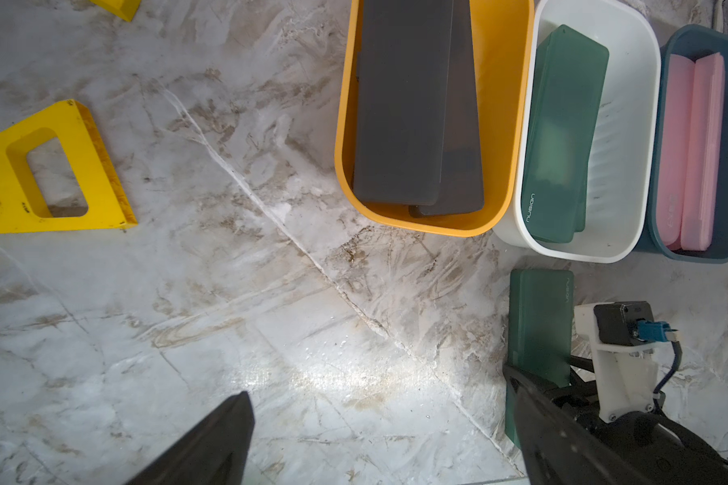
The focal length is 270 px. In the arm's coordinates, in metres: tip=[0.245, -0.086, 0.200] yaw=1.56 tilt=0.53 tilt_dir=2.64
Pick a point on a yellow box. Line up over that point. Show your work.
Yellow box: pixel (66, 122)
Going straight down, the gripper lands at: (333, 304)
Offset right in the image ≈ -0.204 m
Offset up in the image ≈ 0.144 m
Image right, in the arm's axes = (cos(yaw), sin(yaw)) = (cos(1.56), sin(1.56)) = (0.011, 1.000)
Image up, in the arm's axes = (-sin(yaw), cos(yaw)) = (-1.000, 0.011)
Move = offset right × image right + offset up × image up = -0.204 × (0.011, 1.000) + 0.144 × (-1.000, 0.011) = (-0.146, -0.202) m
New position = tip + move = (0.245, -0.086) + (-0.146, -0.202) = (0.099, -0.288) m
Distance to move = √((-0.146)² + (-0.202)²) = 0.249 m
Lined up to begin with (within 0.02 m)? 0.249 ≥ 0.02, so no
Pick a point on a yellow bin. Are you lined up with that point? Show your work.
Yellow bin: pixel (502, 19)
Going straight down, the gripper lands at: (333, 304)
Offset right in the image ≈ 0.163 m
Offset up in the image ≈ 0.268 m
Image right, in the arm's axes = (cos(yaw), sin(yaw)) = (cos(1.56), sin(1.56)) = (0.011, 1.000)
Image up, in the arm's axes = (-sin(yaw), cos(yaw)) = (-1.000, 0.011)
Move = offset right × image right + offset up × image up = 0.163 × (0.011, 1.000) + 0.268 × (-1.000, 0.011) = (-0.266, 0.166) m
New position = tip + move = (0.245, -0.086) + (-0.266, 0.166) = (-0.021, 0.080) m
Distance to move = √((-0.266)² + 0.166²) = 0.314 m
Lined up (within 0.02 m)? 0.314 ≥ 0.02, so no
